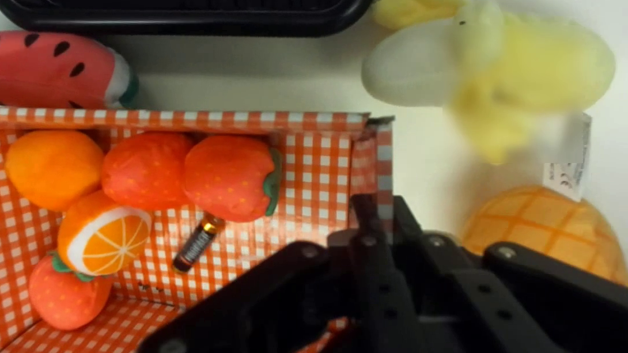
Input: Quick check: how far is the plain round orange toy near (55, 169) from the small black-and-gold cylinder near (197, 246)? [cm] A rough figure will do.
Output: Approximately 9cm.
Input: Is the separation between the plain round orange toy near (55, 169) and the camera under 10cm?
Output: Nope.
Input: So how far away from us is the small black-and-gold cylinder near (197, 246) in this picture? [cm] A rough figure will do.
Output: Approximately 26cm.
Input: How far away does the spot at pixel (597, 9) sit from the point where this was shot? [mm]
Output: Approximately 246mm.
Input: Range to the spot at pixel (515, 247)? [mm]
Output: Approximately 123mm.
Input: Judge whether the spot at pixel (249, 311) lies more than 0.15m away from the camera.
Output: Nope.
